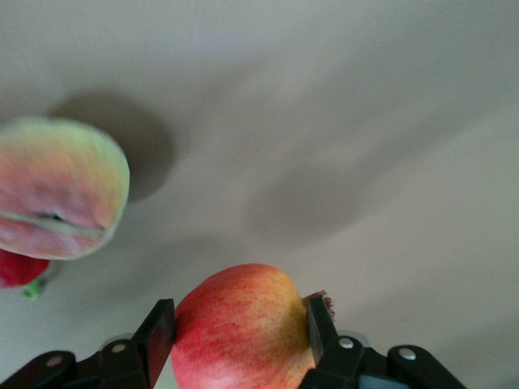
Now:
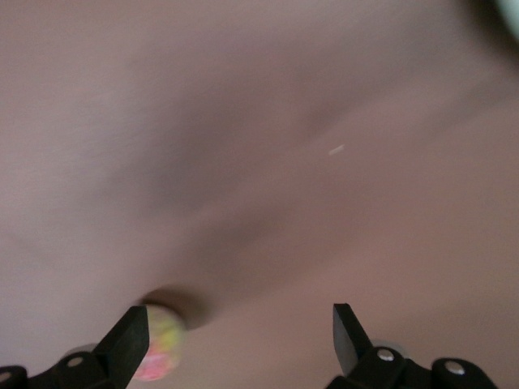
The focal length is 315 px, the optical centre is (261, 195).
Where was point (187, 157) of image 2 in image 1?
out of view
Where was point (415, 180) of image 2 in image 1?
out of view
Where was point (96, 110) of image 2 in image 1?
out of view
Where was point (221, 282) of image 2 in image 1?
[228, 77]
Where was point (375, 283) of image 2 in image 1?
[479, 73]
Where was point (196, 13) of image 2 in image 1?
out of view
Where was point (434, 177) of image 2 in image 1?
out of view
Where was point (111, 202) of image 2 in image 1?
out of view
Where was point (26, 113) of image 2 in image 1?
out of view
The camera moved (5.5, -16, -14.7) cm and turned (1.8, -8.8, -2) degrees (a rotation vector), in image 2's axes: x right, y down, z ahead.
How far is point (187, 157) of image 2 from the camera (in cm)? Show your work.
Same point in image 1: out of view, so can't triangulate
Depth ≈ 26.4 cm
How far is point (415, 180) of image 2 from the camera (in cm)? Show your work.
Same point in image 1: out of view, so can't triangulate
Depth ≈ 26.3 cm
